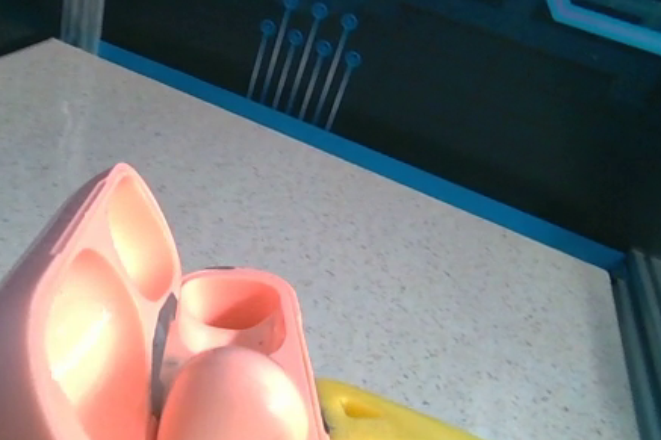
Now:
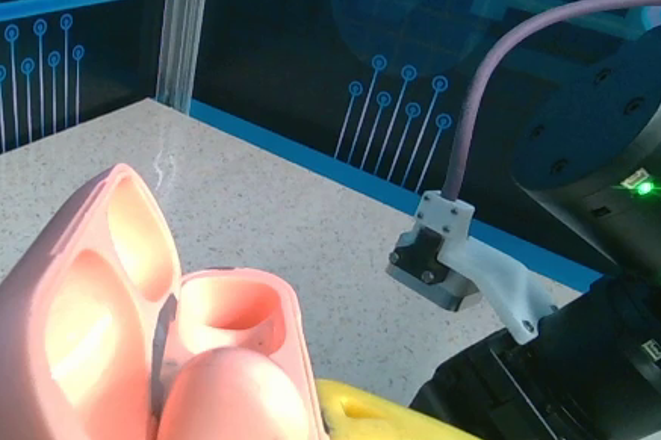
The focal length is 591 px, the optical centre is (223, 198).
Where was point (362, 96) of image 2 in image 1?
[274, 34]
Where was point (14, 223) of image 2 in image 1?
out of view
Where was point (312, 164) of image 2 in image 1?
[226, 104]
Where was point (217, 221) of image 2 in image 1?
[136, 159]
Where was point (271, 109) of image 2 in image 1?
[183, 49]
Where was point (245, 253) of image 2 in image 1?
[167, 189]
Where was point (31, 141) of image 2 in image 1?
out of view
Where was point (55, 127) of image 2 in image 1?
out of view
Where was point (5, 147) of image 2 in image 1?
out of view
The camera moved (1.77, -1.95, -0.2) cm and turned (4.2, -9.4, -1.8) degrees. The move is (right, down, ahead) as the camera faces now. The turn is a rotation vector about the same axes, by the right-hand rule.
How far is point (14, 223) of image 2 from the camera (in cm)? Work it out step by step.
Same point in image 1: out of view, so can't triangulate
Depth ≈ 53.9 cm
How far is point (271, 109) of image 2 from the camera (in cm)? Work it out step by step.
Same point in image 1: (183, 49)
Lens distortion: small
Without the rotation = (183, 49) rotated by (-4.2, 9.4, 1.8) degrees = (284, 94)
Parallax in y = 94 - 109 = -15 px
Pixels from centre = 94 - 198 = -104 px
Depth = (focal length * move down - pixels from centre * move ahead) / parallax = (591 * (-1.95) - (-104) * (-0.2)) / (-15) = (-1152.45 - 20.8) / (-15) = -1173.25 / (-15) = 78.2 cm
